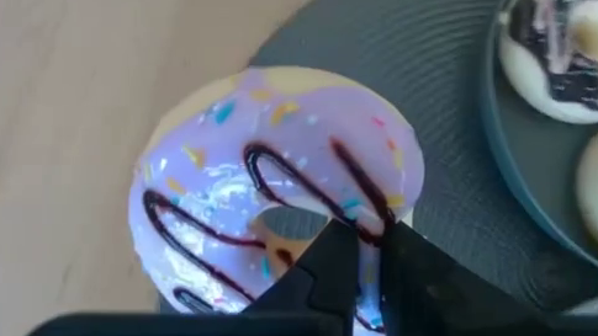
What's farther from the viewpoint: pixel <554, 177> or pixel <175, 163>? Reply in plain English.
Pixel <554, 177>.
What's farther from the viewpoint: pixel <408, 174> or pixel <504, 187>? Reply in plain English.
Pixel <504, 187>.
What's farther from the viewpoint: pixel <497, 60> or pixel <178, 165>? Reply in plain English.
Pixel <497, 60>.
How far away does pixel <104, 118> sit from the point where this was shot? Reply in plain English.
It's 17.8 centimeters away.
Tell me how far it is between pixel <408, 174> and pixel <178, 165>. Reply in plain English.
~5.7 centimeters
